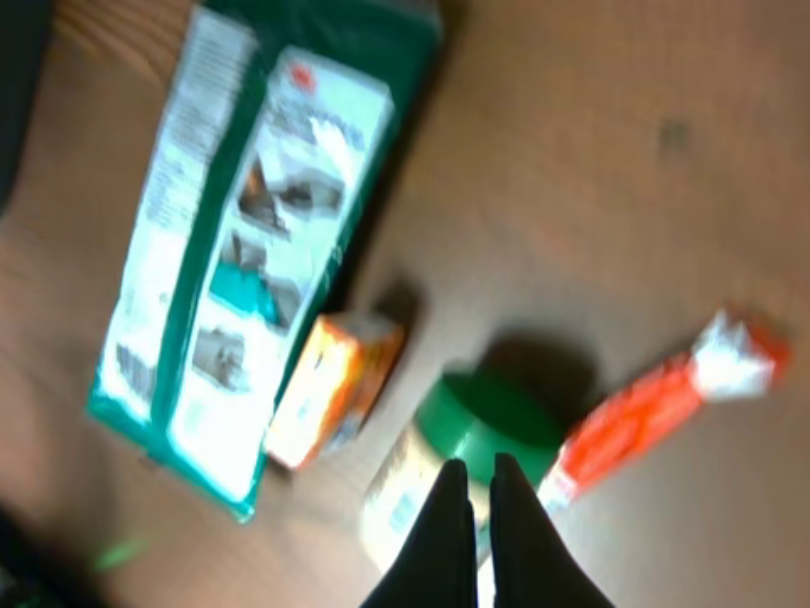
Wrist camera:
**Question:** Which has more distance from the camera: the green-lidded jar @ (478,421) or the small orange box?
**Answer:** The small orange box.

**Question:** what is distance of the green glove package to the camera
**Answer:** Approx. 26.9cm.

